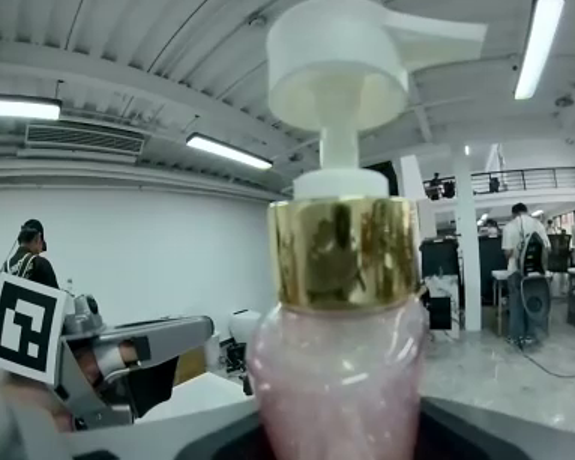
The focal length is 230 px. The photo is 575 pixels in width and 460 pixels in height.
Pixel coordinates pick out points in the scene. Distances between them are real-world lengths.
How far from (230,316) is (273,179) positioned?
251.9 cm

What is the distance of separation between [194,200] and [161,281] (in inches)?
50.66

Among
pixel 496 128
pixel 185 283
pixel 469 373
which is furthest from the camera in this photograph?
pixel 185 283

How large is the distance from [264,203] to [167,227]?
6.368 feet

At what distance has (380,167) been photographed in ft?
11.894

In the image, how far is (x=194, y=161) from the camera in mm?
3448

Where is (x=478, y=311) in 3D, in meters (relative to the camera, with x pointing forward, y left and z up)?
(2.065, -2.380, -0.964)

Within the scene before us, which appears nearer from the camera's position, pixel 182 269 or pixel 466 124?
pixel 466 124

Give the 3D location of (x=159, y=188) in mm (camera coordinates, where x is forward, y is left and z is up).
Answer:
(3194, 1764, 604)

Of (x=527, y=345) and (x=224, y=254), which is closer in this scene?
(x=527, y=345)

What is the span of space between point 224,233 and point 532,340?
4.613 m

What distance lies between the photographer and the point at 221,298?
12.052 feet

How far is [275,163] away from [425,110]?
88.99 inches

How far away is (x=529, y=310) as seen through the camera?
133.1 centimetres

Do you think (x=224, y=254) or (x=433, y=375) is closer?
(x=433, y=375)

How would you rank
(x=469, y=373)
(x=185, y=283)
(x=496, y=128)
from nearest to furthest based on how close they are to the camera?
(x=469, y=373) < (x=496, y=128) < (x=185, y=283)

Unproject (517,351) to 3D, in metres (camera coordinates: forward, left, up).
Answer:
(1.311, -2.302, -1.161)

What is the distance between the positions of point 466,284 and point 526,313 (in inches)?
33.29

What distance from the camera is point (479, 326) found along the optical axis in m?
2.028

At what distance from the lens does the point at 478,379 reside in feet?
3.830

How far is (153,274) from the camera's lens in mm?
3030

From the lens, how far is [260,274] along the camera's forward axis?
4.357m

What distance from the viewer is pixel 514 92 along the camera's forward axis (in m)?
1.295
